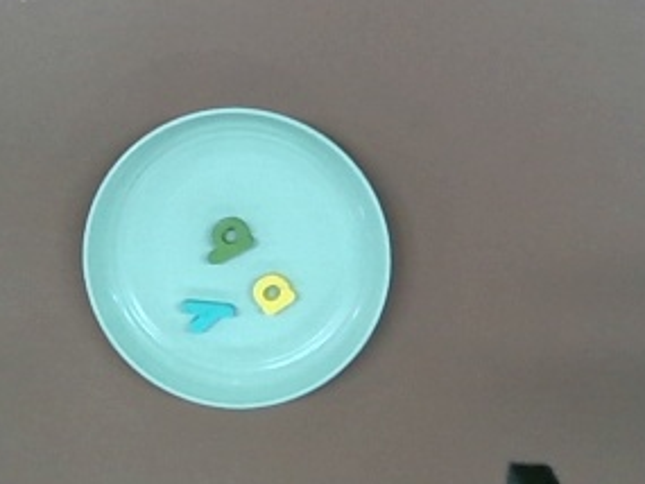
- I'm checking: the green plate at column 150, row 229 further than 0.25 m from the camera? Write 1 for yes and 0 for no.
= 1
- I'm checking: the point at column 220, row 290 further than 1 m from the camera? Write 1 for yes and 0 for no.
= 0
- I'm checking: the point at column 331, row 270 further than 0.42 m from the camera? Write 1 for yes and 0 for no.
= 1
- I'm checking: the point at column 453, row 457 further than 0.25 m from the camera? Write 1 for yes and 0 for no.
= 1
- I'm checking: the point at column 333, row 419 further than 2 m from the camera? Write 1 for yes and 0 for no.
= 0
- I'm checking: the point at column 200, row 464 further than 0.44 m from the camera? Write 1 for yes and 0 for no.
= 1
